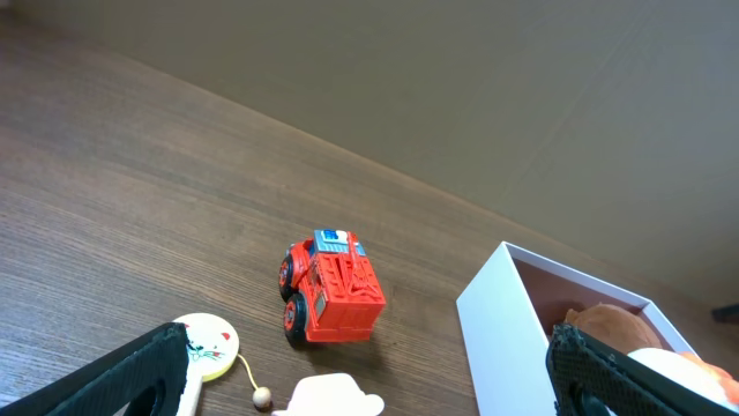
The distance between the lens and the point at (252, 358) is 26.4cm.
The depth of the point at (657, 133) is 56.7cm.
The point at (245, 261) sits 33.4cm from the camera.
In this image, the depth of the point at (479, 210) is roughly 64.7cm.
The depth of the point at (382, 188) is 56.4cm.
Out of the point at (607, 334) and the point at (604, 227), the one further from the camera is the point at (604, 227).
